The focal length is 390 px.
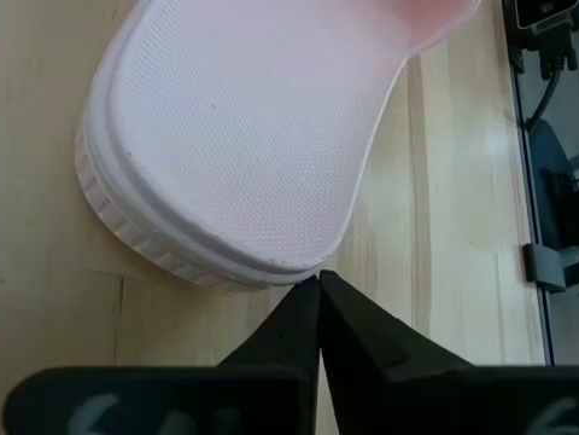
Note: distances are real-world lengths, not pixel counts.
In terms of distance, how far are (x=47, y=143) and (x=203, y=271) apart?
2.02 inches

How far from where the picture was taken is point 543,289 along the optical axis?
0.278 m

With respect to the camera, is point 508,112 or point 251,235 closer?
point 251,235

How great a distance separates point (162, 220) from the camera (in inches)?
3.50

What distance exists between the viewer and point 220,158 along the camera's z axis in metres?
0.102

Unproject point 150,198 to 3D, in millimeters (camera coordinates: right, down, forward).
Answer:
(-31, -4, 86)

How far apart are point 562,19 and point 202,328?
36.4 centimetres

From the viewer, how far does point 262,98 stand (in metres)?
0.118

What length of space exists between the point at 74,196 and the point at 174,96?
37 millimetres

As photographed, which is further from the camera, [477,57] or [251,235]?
[477,57]

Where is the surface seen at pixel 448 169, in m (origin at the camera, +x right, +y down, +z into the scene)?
(0.092, -0.028, 0.229)

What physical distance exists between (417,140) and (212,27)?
13.7cm

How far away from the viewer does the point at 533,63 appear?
0.333 m

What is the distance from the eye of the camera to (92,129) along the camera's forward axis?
8.7 cm

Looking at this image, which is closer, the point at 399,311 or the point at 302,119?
the point at 302,119

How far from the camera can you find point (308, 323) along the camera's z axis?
7.4cm

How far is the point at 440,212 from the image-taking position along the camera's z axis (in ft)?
0.699
